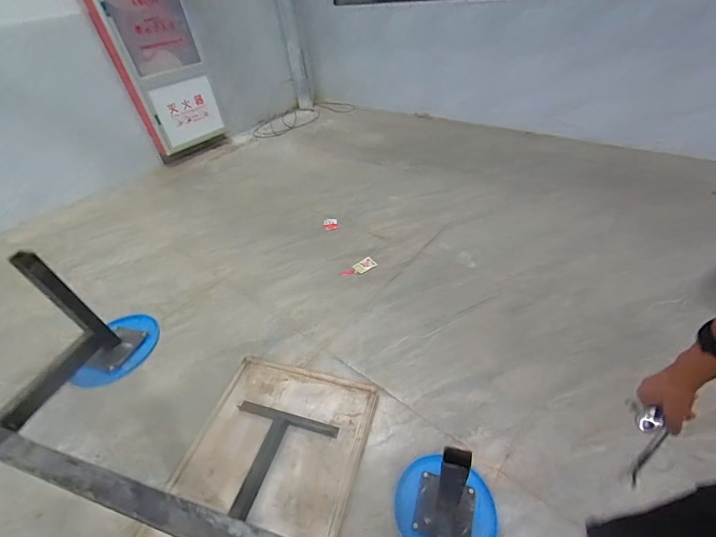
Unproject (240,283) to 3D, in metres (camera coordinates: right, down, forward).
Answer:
(-0.646, 0.081, 1.871)

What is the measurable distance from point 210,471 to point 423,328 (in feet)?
3.22

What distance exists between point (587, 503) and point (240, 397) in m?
1.20

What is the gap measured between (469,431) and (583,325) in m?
0.74

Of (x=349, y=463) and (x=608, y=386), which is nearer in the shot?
(x=349, y=463)

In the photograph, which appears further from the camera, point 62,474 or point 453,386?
point 453,386

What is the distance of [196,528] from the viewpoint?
2.231ft

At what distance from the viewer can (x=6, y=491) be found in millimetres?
1125

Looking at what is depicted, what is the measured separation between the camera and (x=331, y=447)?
117.2 centimetres

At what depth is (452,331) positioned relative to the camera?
5.063ft

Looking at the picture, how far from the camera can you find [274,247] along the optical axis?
207.8 cm

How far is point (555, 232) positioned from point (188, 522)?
6.851ft

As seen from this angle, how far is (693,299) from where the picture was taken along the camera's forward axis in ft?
5.05

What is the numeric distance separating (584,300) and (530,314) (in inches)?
11.34

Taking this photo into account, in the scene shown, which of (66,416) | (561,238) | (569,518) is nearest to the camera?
(569,518)

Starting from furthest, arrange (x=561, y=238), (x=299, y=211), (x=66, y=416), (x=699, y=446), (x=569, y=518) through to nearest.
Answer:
(x=299, y=211)
(x=561, y=238)
(x=66, y=416)
(x=699, y=446)
(x=569, y=518)

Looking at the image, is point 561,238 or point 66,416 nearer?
point 66,416

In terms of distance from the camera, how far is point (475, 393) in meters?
1.32

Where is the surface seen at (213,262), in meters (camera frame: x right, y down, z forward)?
(-0.868, -0.035, 2.052)

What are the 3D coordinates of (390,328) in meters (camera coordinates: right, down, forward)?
(0.147, 0.271, 1.543)

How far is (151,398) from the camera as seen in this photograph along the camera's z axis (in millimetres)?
1373

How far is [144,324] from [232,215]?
123.4 cm

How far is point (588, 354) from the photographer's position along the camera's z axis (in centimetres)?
139.7
